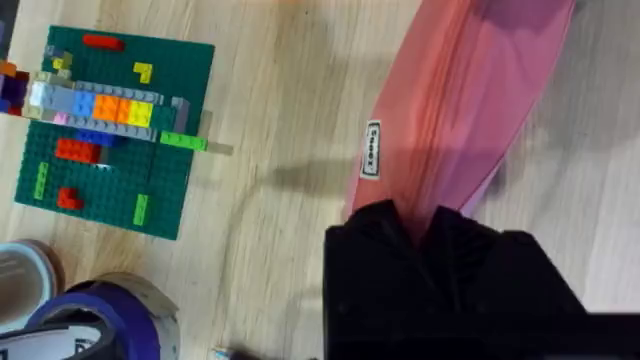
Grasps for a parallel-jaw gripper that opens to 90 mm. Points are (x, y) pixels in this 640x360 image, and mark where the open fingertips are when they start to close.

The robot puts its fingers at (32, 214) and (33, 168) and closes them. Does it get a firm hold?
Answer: No

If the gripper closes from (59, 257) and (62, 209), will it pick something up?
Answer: No

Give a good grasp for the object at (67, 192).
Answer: [[76, 221], [78, 173]]

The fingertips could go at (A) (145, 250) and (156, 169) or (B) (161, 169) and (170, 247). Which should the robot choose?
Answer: A

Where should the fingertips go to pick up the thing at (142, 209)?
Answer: [[132, 205], [164, 213]]

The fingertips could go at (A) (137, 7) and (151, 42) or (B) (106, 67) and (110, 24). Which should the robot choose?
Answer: B

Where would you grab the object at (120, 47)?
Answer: [[105, 63], [112, 28]]

